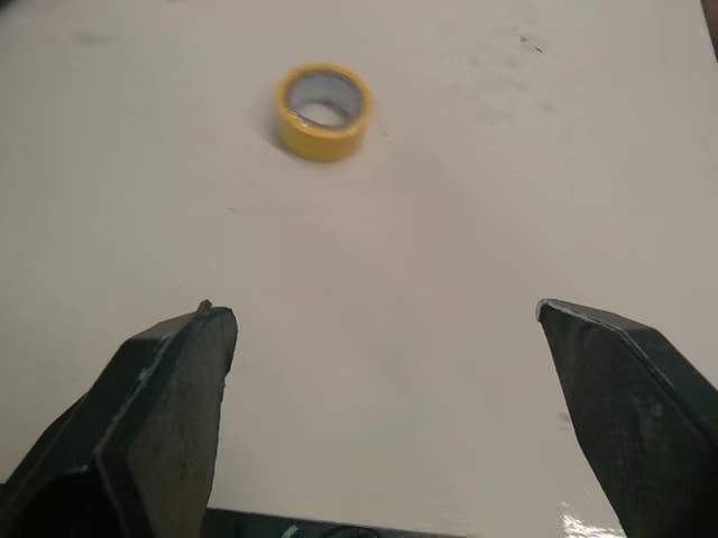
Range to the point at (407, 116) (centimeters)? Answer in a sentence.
In camera coordinates, the point at (407, 116) has a depth of 23.2 centimeters.
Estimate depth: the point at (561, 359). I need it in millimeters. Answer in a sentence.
The point at (561, 359) is at a depth of 92 millimeters.
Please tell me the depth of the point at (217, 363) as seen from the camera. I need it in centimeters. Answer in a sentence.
The point at (217, 363) is at a depth of 8.8 centimeters.
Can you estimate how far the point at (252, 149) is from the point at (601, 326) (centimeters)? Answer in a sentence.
The point at (252, 149) lies at a distance from the point at (601, 326) of about 17.6 centimeters.
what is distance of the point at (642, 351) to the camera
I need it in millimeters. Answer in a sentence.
Measured from the camera, the point at (642, 351) is 67 millimeters away.
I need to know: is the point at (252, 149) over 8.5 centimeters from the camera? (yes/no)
Yes
